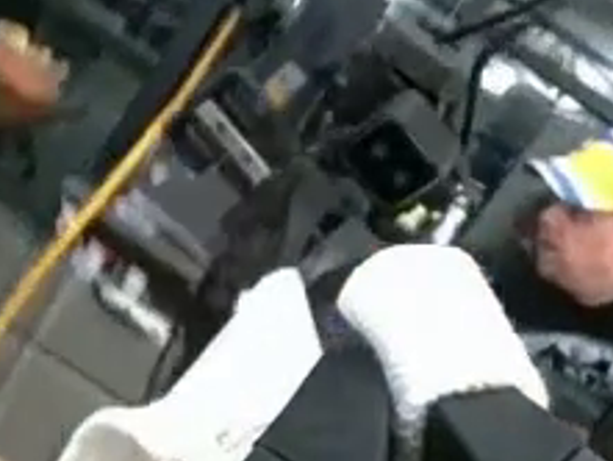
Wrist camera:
- Between the spot at (18, 54) and the spot at (497, 365), which is at greater depth?
- My answer is the spot at (18, 54).
- How distant is the spot at (545, 434) from the spot at (262, 226)?
- I get 33.9 cm.
- The spot at (54, 104) is it farther from camera than the spot at (417, 281)?
- Yep
- Between the spot at (262, 226) and the spot at (545, 434), what's closest to the camera?
- That would be the spot at (545, 434).
- What's the camera's distance to the spot at (459, 1)?
- 329.3 cm from the camera.
- How long would a straight line from the spot at (459, 1) to the spot at (417, 281) be?
- approx 334.4 cm
- What's the as-the-crow-flies distance from the spot at (54, 104) to the spot at (497, 365)?
- About 260.1 cm, straight-line.
